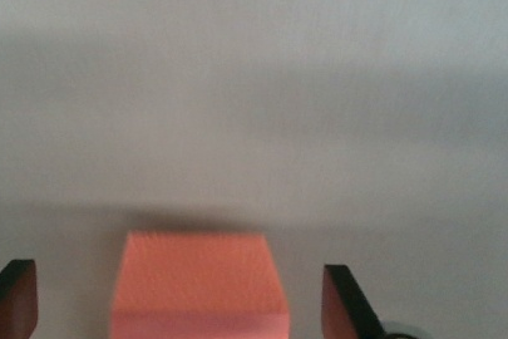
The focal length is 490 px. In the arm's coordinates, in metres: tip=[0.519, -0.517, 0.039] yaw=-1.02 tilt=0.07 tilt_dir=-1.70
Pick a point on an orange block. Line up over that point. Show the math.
Orange block: at (201, 313)
Where the gripper would land: (180, 288)
Gap right in the image ~ 0.006 m
Gap up in the image ~ -0.001 m
Image right, in the arm's axes = (cos(yaw), sin(yaw)) = (cos(-1.02), sin(-1.02)) = (0.523, -0.852)
Image up, in the arm's axes = (-sin(yaw), cos(yaw)) = (0.852, 0.523)
Move = gap right * image right + gap up * image up = 0.006 * (0.523, -0.852) + (-0.001) * (0.852, 0.523) = (0.002, -0.006) m
New position = tip + move = (0.519, -0.517) + (0.002, -0.006) = (0.521, -0.523) m
Length of the move = sqrt(0.002**2 + (-0.006)**2) = 0.006 m
Lined up to begin with (within 0.02 m)? 0.006 < 0.02, so yes
